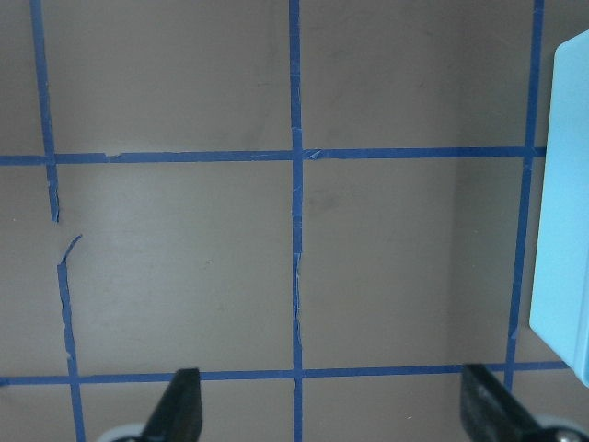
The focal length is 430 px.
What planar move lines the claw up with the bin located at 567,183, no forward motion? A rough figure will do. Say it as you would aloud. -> Twenty-four centimetres right; seven centimetres up.
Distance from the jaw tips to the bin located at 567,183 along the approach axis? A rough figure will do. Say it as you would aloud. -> Twenty-five centimetres.
